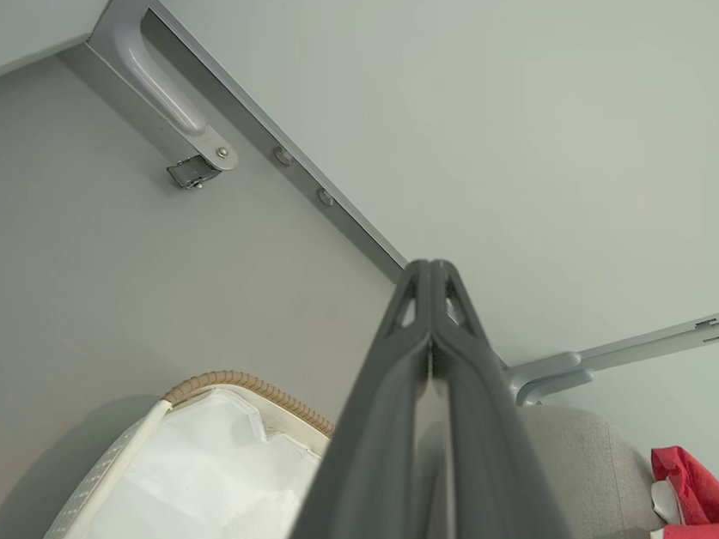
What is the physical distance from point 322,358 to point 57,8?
1.695ft

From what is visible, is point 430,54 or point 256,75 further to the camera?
point 256,75

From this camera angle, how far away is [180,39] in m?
0.61

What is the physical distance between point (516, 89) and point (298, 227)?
0.41 metres

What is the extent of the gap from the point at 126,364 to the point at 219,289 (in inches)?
5.71

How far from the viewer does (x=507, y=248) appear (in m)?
0.70

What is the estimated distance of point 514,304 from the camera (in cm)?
78.6

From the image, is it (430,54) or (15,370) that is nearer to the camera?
(15,370)

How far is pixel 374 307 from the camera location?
794mm

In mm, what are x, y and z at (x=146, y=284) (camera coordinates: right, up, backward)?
(-248, -17, -527)

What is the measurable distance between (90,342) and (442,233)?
1.664ft

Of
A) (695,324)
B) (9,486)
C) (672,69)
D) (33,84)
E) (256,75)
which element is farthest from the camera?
(695,324)

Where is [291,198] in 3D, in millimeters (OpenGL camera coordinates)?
(-115, 125, -746)

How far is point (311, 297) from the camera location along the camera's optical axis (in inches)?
27.44

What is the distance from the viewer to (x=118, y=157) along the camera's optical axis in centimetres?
55.3

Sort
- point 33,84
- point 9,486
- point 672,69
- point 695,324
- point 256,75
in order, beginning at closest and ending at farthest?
point 9,486 < point 672,69 < point 33,84 < point 256,75 < point 695,324

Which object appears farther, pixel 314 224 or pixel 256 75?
pixel 314 224

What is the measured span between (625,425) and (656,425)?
0.07m

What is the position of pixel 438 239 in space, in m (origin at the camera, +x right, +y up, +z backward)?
(0.141, 0.055, -0.726)

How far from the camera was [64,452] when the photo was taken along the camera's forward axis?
420 millimetres

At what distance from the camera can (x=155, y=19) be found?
2.025ft

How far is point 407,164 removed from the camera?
64.1cm

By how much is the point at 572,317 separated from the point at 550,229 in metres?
0.23
